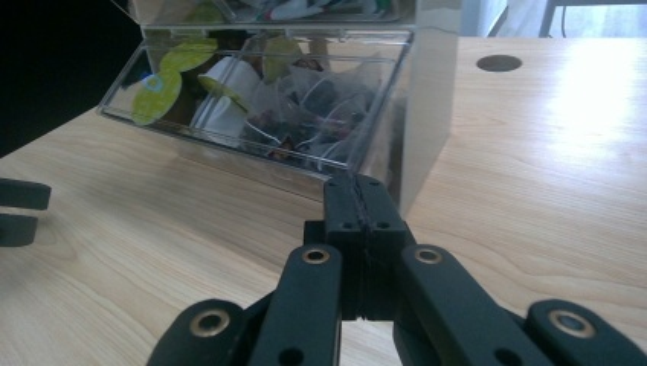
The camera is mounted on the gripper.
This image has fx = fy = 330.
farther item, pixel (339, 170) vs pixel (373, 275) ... pixel (339, 170)
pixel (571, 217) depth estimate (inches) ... 9
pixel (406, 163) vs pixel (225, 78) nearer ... pixel (406, 163)
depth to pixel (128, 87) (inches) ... 12
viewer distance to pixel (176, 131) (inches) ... 10
